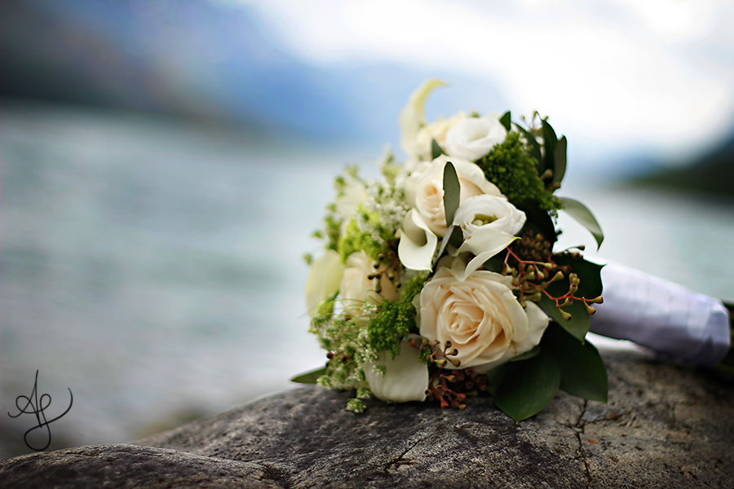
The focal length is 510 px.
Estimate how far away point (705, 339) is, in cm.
42.0
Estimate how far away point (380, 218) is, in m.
0.348
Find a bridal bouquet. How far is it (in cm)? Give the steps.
Location: (457, 271)
Edges: (445, 406), (470, 115)
Size in the image = √((470 − 445)² + (406 − 115)²) = 292 px
Real size ≈ 19.0 cm
Depth = focal length × real size ÷ size in the image = 510 × 19.0 ÷ 292 = 33.2 cm
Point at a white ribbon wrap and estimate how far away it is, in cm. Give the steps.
Location: (661, 315)
Edges: (603, 292), (730, 341)
Size in the image = √((730 − 603)² + (341 − 292)²) = 136 px
Real size ≈ 11.2 cm
Depth = focal length × real size ÷ size in the image = 510 × 11.2 ÷ 136 = 42.0 cm
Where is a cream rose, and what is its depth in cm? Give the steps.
Location: (479, 318)
Edges: (420, 295), (539, 341)
Size in the image = √((539 − 420)² + (341 − 295)²) = 128 px
Real size ≈ 7.7 cm
Depth = focal length × real size ÷ size in the image = 510 × 7.7 ÷ 128 = 30.7 cm
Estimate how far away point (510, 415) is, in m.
0.310
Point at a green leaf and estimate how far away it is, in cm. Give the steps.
Location: (583, 291)
Edges: (568, 331), (581, 257)
Size in the image = √((581 − 568)² + (331 − 257)²) = 75 px
Real size ≈ 4.7 cm
Depth = focal length × real size ÷ size in the image = 510 × 4.7 ÷ 75 = 32.0 cm
